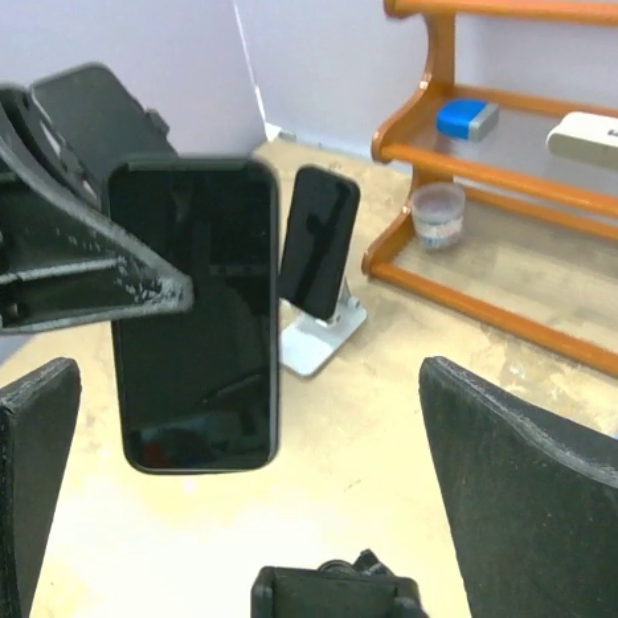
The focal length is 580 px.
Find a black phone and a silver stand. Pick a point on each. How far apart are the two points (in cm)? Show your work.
Black phone: at (196, 204), depth ≈ 24.2 cm
Silver stand: at (312, 339), depth ≈ 63.9 cm
Gap in the image plane ≈ 11.7 cm
Depth gap = 63.9 - 24.2 = 39.7 cm
Total distance = √(gap in the image plane² + depth gap²) = √(11.7² + 39.7²) = 41.4 cm
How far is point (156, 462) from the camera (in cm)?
26.6
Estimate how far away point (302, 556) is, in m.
0.492
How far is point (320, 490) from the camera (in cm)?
52.8
